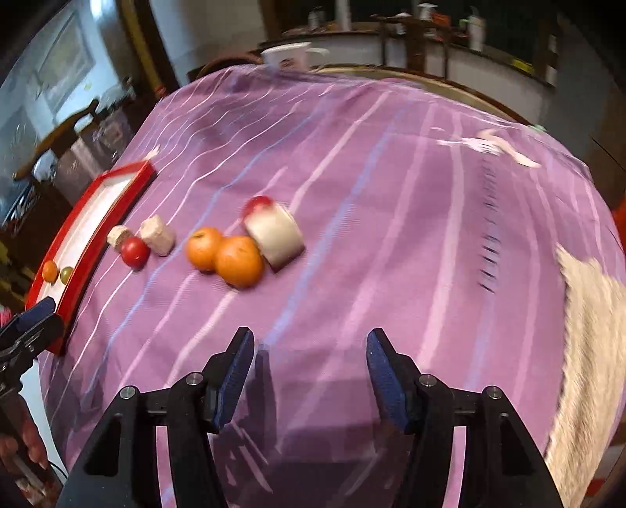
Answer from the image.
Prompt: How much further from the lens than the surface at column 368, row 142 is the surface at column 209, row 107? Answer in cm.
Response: 13.1 cm

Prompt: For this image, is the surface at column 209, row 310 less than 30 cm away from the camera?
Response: yes

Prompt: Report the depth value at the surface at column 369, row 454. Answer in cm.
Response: 10.0 cm

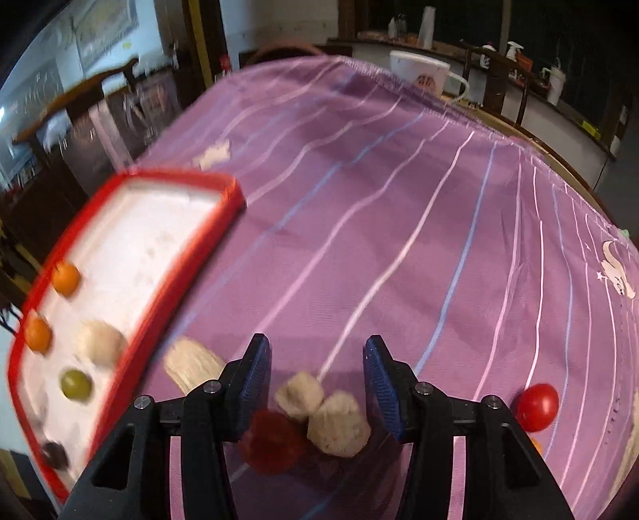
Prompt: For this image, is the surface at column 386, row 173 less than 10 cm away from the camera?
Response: no

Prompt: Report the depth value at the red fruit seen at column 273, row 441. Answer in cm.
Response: 8.9 cm

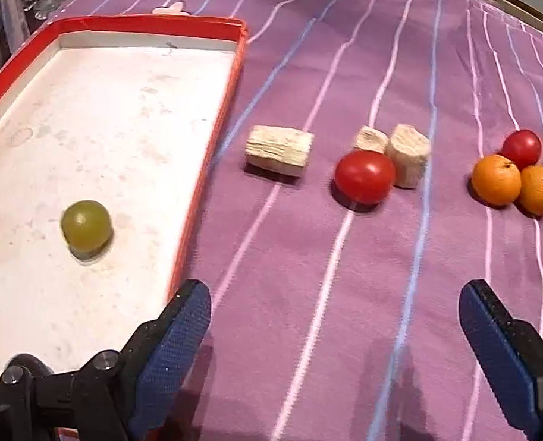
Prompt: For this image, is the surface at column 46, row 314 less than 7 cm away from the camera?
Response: no

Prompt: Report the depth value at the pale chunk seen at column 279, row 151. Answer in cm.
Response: 19.9 cm

